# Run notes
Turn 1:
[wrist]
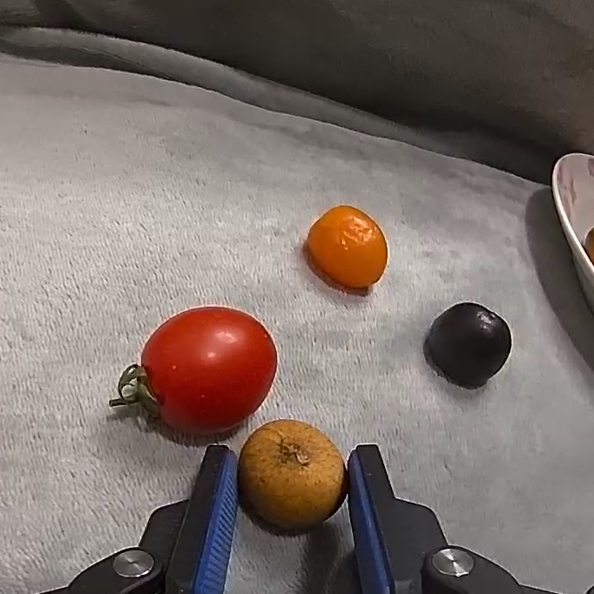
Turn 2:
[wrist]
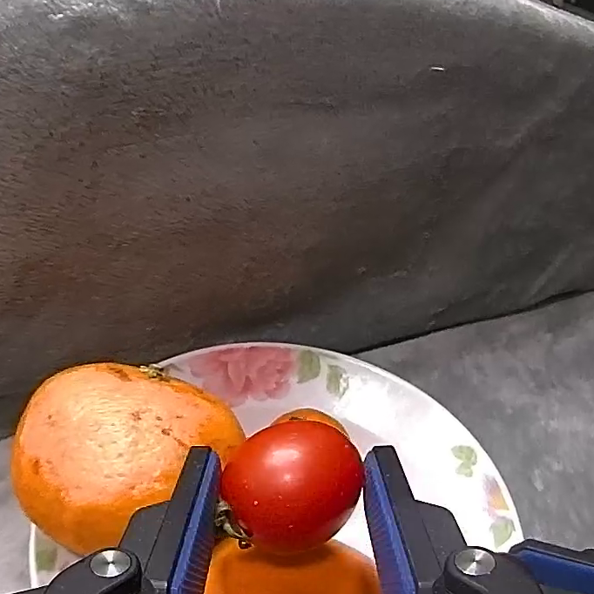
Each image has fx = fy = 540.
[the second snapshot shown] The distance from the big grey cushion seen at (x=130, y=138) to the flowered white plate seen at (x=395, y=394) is fifteen centimetres.
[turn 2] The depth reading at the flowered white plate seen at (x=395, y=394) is twenty-three centimetres.
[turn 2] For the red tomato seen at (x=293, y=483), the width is three centimetres.
